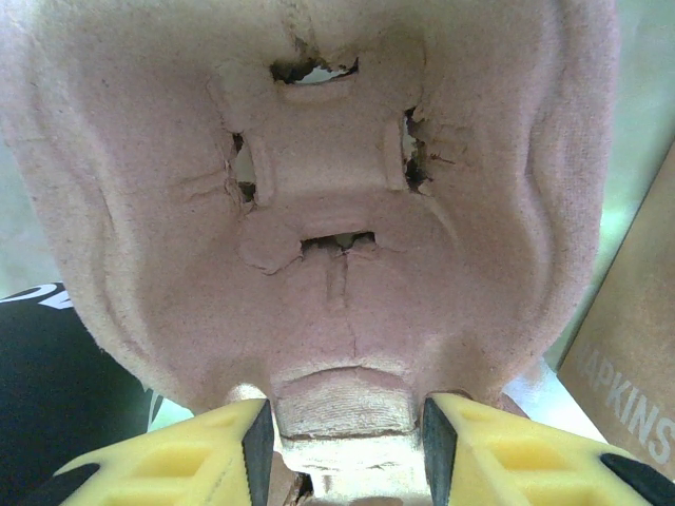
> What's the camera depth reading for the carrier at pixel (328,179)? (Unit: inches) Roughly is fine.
5 inches
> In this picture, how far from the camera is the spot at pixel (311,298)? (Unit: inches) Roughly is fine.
4 inches
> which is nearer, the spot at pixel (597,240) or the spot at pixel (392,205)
the spot at pixel (597,240)
